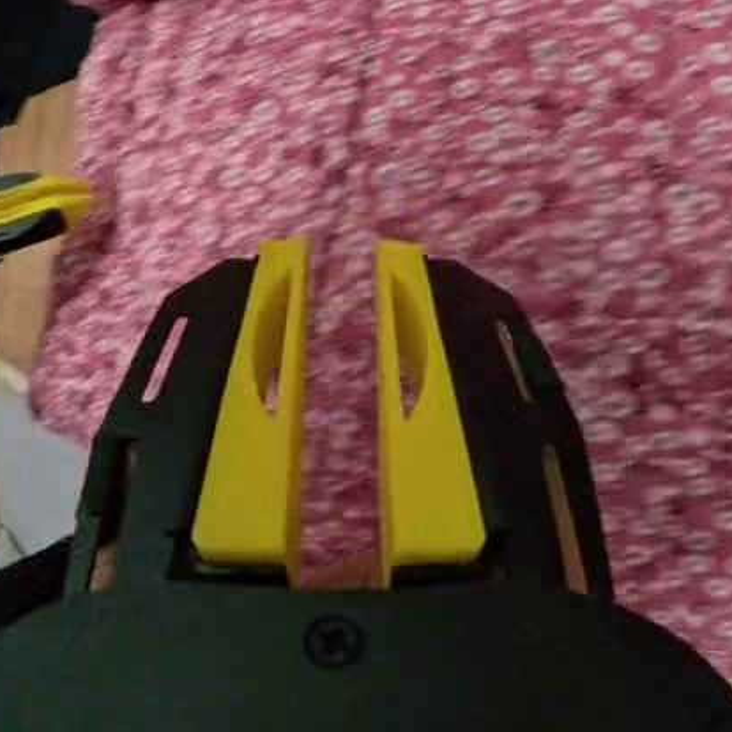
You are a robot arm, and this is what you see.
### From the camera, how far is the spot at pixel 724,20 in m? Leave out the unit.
0.176

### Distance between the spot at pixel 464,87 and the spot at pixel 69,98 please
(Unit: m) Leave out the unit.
0.518

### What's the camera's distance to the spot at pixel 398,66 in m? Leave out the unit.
0.271

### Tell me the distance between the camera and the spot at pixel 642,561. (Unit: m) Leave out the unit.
0.243

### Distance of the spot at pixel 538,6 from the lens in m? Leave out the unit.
0.232

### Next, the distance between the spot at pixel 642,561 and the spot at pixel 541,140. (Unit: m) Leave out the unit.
0.239

